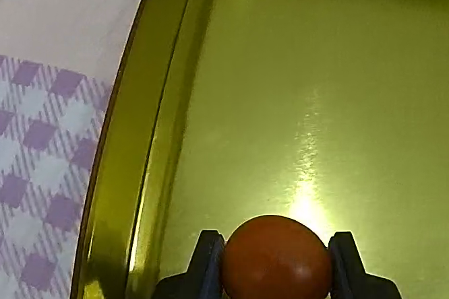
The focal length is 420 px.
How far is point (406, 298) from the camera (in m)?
0.140
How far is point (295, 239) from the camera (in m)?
0.110
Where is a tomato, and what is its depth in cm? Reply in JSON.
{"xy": [274, 268], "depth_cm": 10.5}
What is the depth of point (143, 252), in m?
0.141
